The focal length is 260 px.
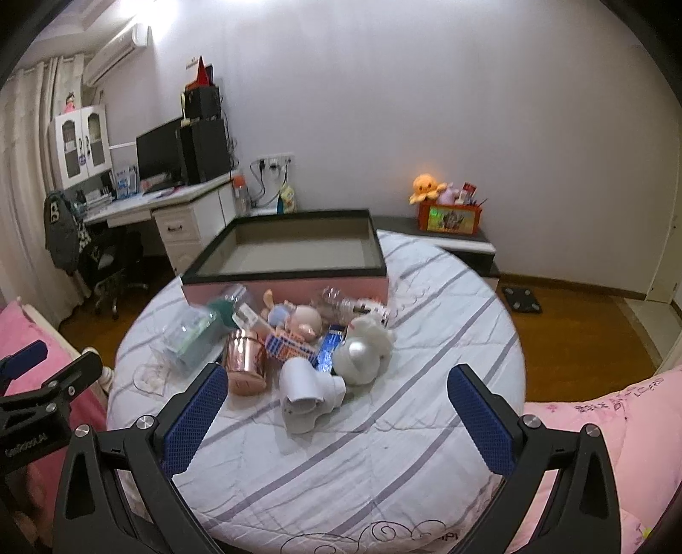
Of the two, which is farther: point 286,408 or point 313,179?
point 313,179

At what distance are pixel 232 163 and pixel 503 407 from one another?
178.5cm

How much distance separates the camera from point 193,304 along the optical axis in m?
0.34

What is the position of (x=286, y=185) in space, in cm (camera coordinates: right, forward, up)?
(-28.8, 143.8, 62.5)

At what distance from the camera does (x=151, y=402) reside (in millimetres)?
215

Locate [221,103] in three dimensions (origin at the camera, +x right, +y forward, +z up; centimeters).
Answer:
(-71.1, 121.6, 117.6)

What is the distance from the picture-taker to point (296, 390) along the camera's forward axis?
7.38 inches

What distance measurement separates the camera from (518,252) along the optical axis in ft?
4.71

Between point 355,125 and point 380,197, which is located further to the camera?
point 380,197

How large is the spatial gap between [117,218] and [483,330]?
6.148 feet

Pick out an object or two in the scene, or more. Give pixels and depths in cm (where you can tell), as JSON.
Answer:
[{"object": "pink cover", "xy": [605, 426]}, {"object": "toy box", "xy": [452, 215], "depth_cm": 121.6}, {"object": "striped white cloth", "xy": [384, 435], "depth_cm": 19.5}, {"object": "white plush", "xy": [362, 350], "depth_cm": 23.4}, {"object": "doll", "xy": [305, 320], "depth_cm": 28.3}, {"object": "copper cup", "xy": [246, 358], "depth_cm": 23.0}]

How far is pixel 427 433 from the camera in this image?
0.625 feet

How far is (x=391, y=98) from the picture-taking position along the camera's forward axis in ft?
3.62

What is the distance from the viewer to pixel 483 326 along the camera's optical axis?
290 mm

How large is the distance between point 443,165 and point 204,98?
1.39 metres

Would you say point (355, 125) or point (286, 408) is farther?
point (355, 125)

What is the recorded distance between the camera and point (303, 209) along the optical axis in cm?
156.7

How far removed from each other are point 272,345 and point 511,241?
172.0 cm
